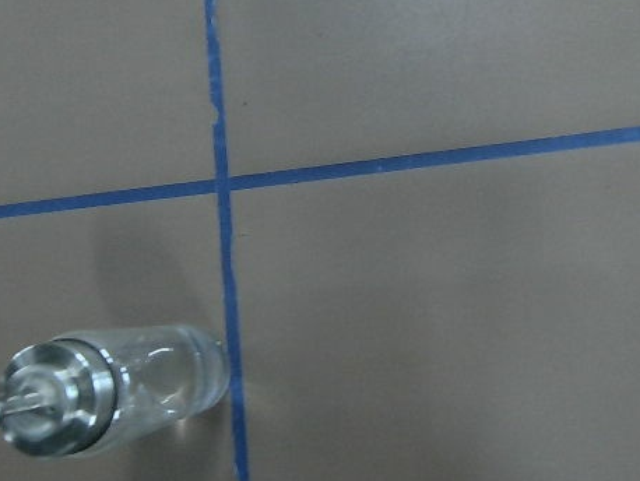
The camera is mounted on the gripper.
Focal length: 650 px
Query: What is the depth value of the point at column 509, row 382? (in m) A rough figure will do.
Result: 0.42 meters
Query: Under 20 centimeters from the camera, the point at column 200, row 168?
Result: No
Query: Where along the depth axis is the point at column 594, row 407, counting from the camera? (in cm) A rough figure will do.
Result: 41 centimeters
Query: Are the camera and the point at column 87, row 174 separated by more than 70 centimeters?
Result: No
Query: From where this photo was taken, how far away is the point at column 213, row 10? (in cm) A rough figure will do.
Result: 48 centimeters
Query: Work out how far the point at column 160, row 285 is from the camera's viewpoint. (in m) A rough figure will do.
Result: 0.47 meters
